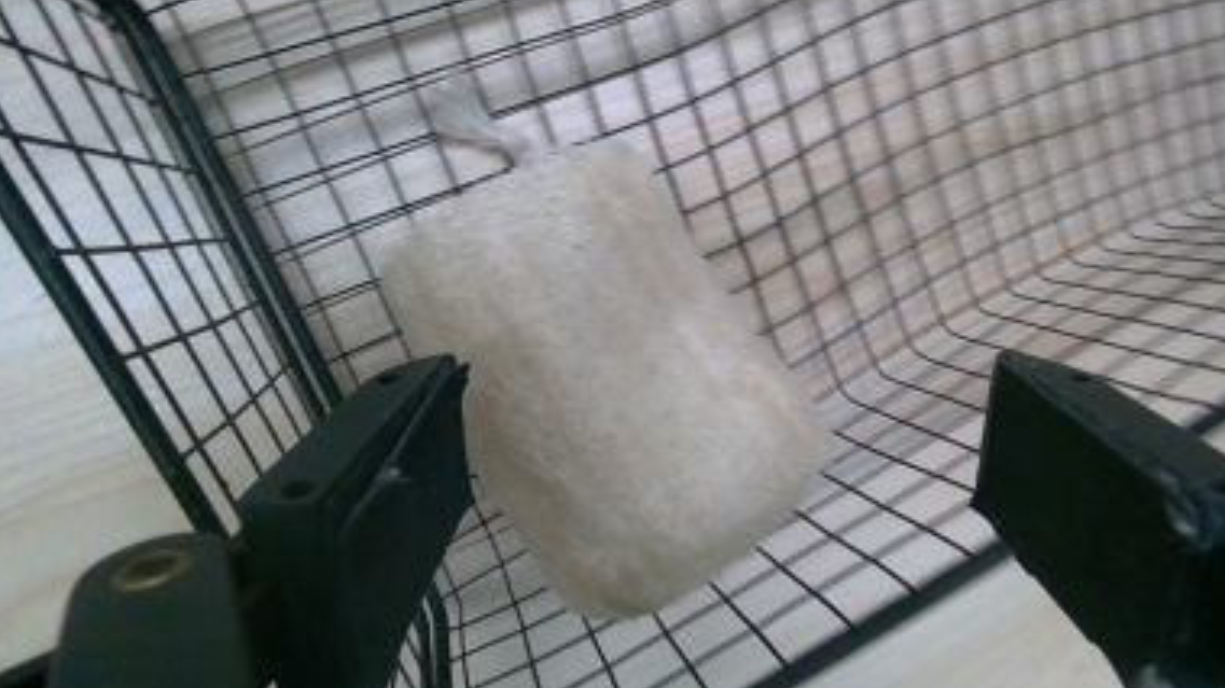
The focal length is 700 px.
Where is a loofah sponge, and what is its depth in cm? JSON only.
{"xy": [648, 434], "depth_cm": 11.9}
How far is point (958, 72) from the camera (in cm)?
20.6
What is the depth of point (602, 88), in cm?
17.4
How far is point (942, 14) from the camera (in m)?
0.202
